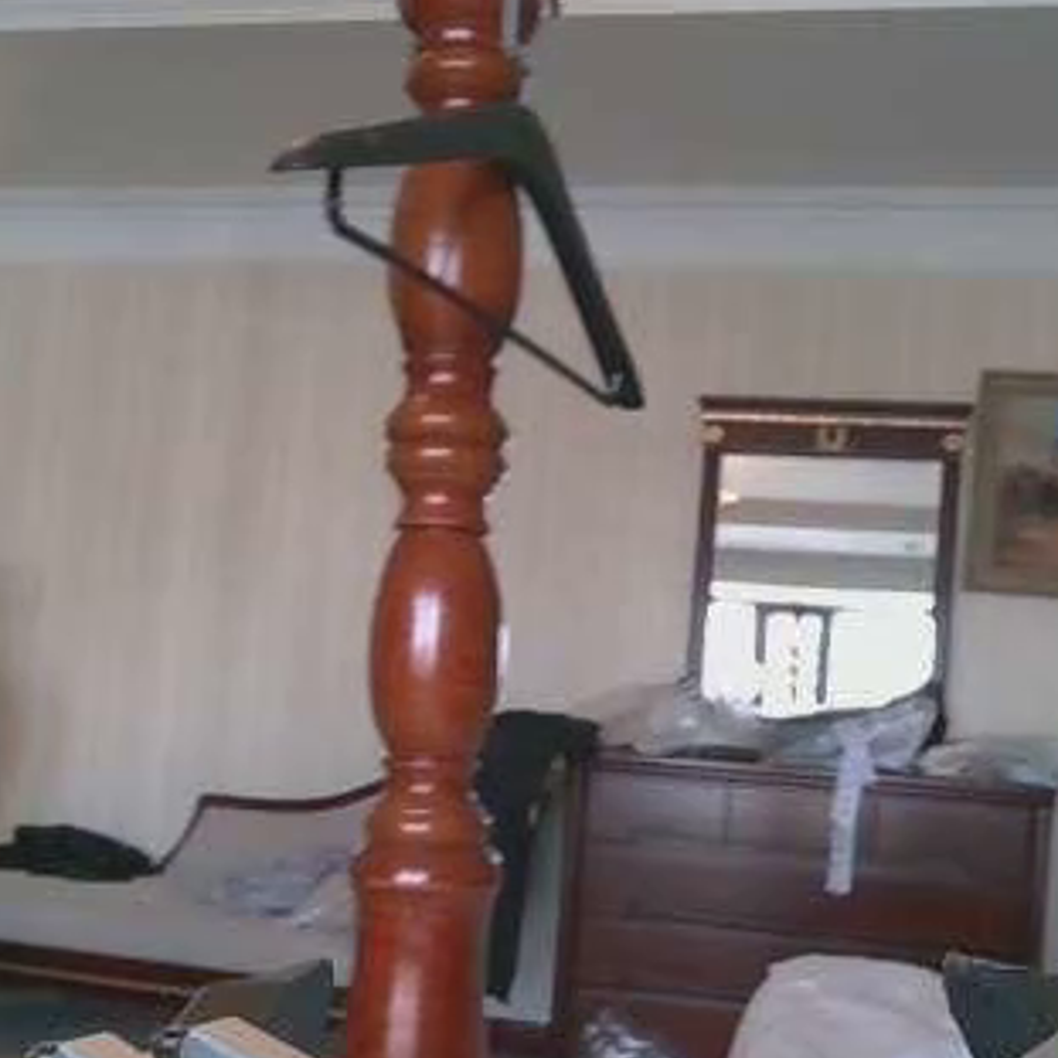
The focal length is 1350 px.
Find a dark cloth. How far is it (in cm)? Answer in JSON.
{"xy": [45, 848], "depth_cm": 391.3}
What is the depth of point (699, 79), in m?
3.222
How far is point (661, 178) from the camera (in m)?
3.792
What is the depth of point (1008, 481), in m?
3.678
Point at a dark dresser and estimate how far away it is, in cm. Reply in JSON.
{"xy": [705, 855], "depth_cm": 329.7}
